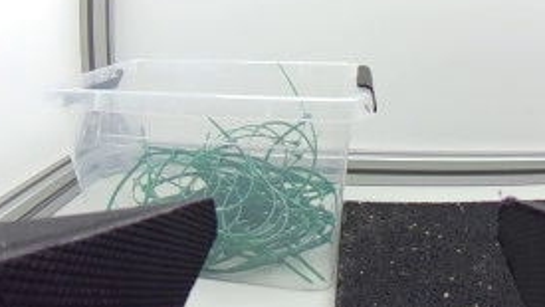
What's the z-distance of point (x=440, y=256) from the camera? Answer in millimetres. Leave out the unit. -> 398
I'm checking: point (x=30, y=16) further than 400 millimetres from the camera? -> yes
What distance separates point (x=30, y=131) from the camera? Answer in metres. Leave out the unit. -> 0.520
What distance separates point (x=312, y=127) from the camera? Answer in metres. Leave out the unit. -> 0.314
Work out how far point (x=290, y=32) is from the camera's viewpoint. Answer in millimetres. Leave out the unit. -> 599
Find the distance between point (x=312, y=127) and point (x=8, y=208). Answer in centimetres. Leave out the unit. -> 36.0
